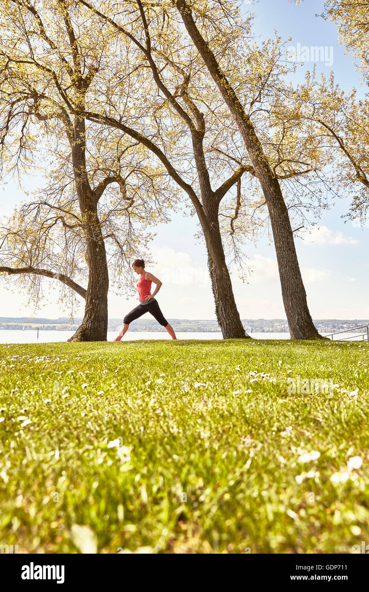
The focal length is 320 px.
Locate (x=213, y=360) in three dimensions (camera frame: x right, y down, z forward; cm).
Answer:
(54, 121, 604)

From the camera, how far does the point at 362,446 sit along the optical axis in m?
1.96

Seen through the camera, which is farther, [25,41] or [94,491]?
[25,41]

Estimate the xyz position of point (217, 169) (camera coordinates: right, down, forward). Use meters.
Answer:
(1.84, -6.95, 17.69)

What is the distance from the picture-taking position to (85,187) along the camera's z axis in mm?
15438

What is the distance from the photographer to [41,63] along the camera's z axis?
42.7 ft

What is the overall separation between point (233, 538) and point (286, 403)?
6.12 feet

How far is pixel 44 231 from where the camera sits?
17141mm

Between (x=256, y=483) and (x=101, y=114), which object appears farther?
(x=101, y=114)

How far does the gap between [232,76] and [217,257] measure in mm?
6830

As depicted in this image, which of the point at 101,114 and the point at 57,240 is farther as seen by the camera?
the point at 57,240

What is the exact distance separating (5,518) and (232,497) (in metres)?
0.92

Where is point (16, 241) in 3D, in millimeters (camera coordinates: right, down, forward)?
(-8663, -2822, 16578)

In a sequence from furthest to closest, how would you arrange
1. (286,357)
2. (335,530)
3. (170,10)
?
(170,10) → (286,357) → (335,530)

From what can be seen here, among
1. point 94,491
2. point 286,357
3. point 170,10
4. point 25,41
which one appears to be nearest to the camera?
point 94,491

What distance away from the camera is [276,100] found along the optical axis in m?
12.5

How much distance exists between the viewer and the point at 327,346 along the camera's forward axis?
8.72m

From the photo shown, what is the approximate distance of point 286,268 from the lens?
1200cm

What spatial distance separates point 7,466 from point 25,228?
55.4 ft

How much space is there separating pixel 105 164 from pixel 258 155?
7.22 meters

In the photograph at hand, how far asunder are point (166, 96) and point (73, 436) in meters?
15.0

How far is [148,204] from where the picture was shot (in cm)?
1748

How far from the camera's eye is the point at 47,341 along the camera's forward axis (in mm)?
14133
